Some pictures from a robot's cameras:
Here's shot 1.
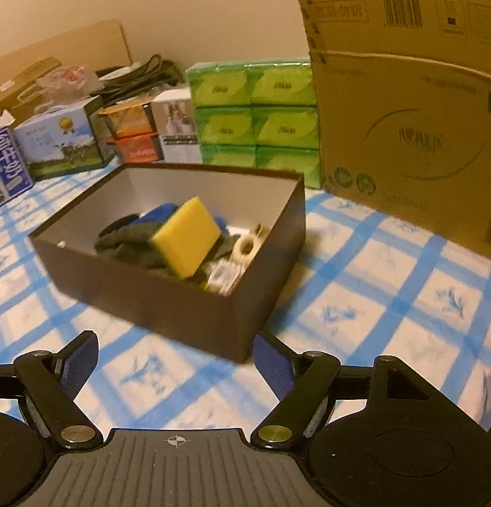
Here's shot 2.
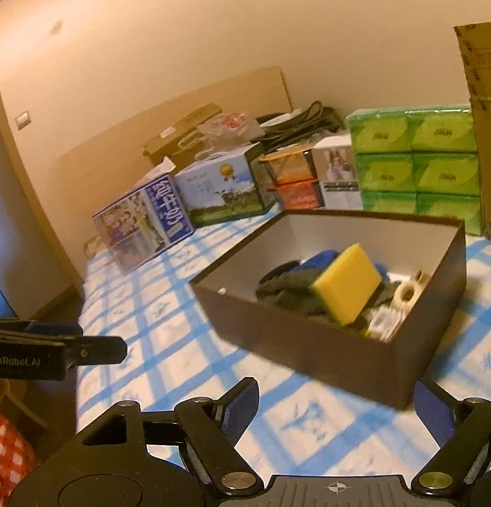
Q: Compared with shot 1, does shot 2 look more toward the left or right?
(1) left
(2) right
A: 1
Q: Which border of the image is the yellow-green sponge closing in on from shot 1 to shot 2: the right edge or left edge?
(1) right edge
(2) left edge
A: 1
